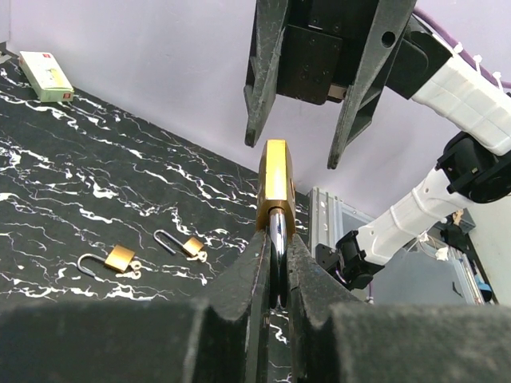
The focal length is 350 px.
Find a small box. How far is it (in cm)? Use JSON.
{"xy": [49, 81], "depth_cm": 65.1}
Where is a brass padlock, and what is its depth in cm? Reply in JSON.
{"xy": [119, 258], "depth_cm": 52.2}
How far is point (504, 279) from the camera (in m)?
2.48
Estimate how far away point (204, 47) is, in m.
0.69
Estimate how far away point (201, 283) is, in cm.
57.8
